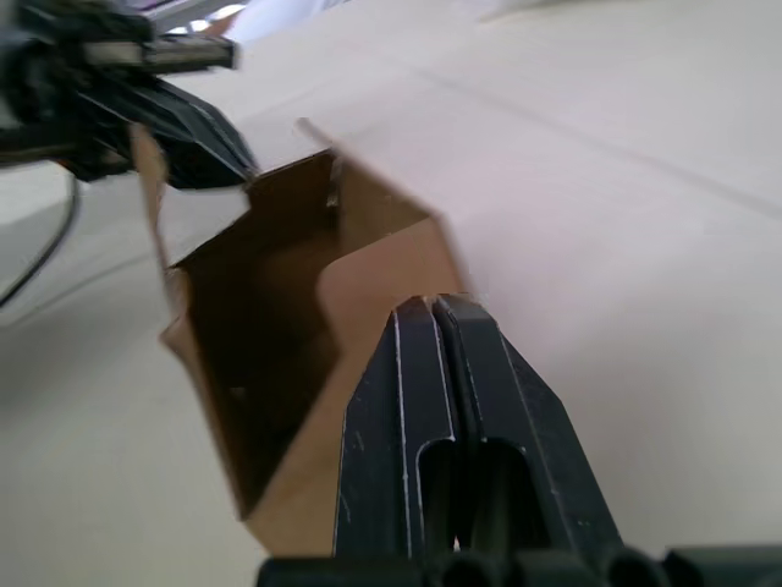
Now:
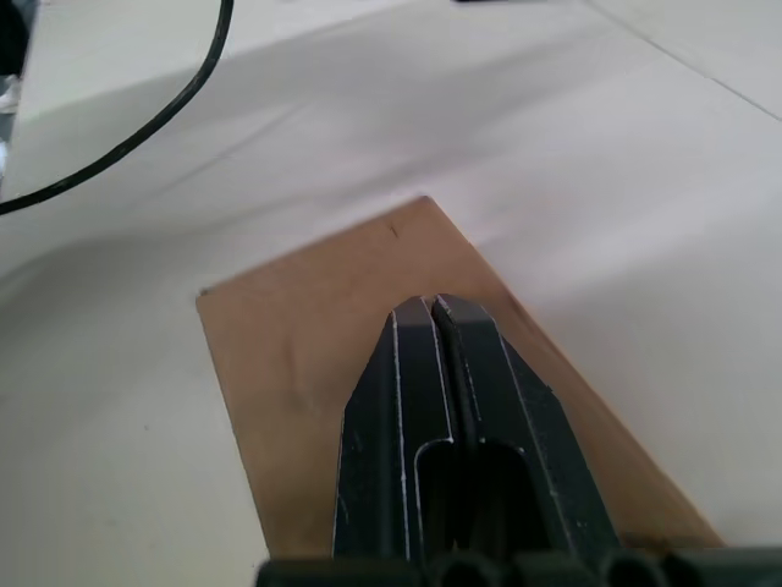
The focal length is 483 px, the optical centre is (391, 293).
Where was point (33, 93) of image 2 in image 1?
out of view
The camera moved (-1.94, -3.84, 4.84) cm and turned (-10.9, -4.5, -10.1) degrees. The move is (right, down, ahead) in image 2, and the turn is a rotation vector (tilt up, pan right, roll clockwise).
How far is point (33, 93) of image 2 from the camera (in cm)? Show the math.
In image 1: out of view, so can't triangulate
Depth by eye ≈ 33.9 cm
